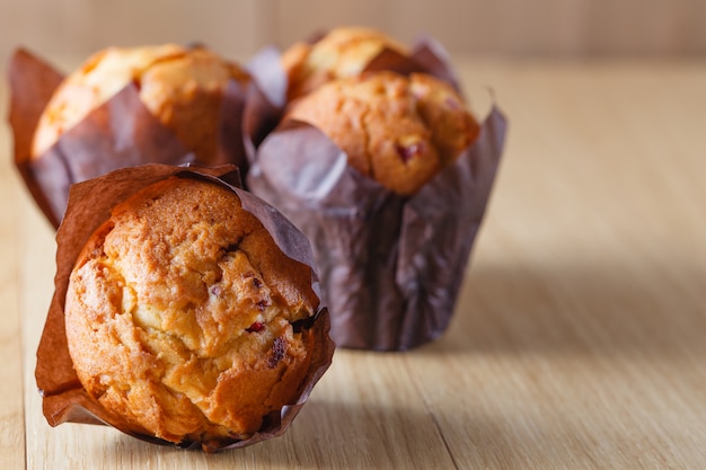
* **greater camera distance (the muffin paper cup at (67,255), pixel (195,131)):** pixel (195,131)
* **depth of the muffin at (190,316):** 0.495 meters
* **depth reading for pixel (210,269):** 0.499 meters
* **straight-line distance the muffin at (190,316) to the muffin paper cup at (67,255):** 0.050 meters
* **viewer distance to pixel (58,369):** 0.516 meters
* **distance camera to pixel (398,125):** 0.578 meters
* **3D distance between pixel (210,269) and pixel (195,131):** 0.118 meters
